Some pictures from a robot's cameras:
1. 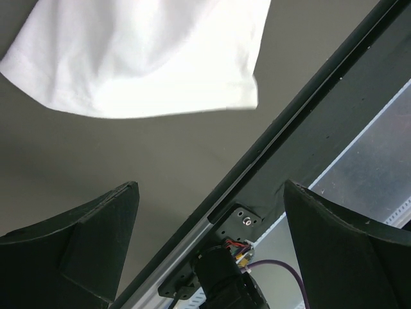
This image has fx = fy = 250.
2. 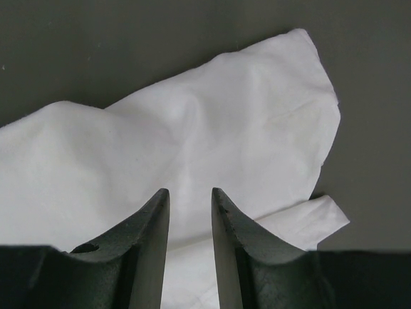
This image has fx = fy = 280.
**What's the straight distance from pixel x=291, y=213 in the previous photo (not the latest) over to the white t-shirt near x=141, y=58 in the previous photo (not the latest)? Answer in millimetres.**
165

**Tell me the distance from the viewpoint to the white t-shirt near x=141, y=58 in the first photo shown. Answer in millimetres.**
206

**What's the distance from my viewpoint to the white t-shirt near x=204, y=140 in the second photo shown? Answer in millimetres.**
183

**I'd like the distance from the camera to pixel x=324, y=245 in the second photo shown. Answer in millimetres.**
234

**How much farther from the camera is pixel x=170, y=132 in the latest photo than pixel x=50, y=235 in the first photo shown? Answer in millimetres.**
106

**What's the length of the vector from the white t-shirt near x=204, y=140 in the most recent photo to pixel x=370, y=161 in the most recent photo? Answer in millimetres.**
145

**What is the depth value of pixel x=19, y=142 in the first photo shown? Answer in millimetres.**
225

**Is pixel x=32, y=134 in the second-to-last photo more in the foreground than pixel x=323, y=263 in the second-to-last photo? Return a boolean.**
False

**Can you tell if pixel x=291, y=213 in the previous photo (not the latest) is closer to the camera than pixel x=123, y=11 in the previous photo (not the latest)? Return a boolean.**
True

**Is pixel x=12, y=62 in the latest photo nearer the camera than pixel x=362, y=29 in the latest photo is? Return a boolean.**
True

